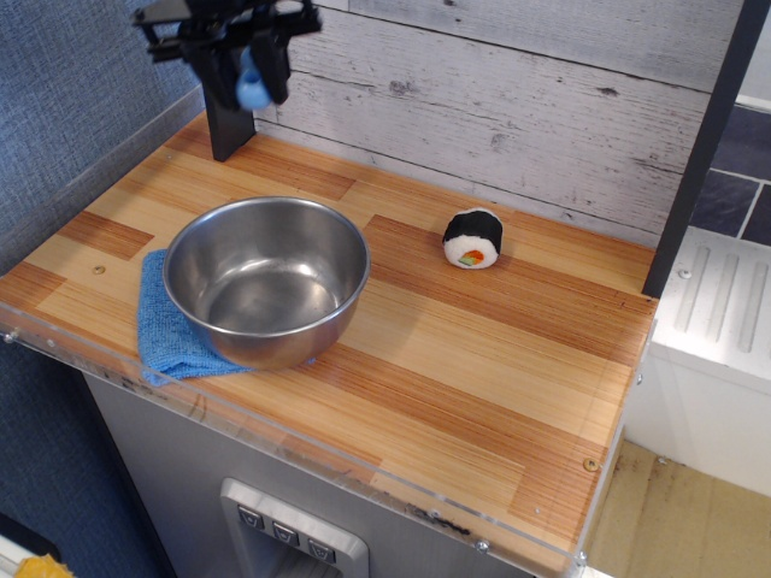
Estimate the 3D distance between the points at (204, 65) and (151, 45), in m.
0.033
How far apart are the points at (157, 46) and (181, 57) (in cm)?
1.4
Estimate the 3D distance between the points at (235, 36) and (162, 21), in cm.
3.9
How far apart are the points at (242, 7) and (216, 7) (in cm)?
1.4
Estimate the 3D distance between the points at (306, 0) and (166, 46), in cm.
8.5
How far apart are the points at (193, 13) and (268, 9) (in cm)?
4.0
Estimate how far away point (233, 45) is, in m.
0.413
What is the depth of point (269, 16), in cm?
39.8
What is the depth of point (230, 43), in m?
0.413
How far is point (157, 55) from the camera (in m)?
0.418
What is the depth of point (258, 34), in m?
0.398
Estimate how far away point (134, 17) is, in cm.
40.3
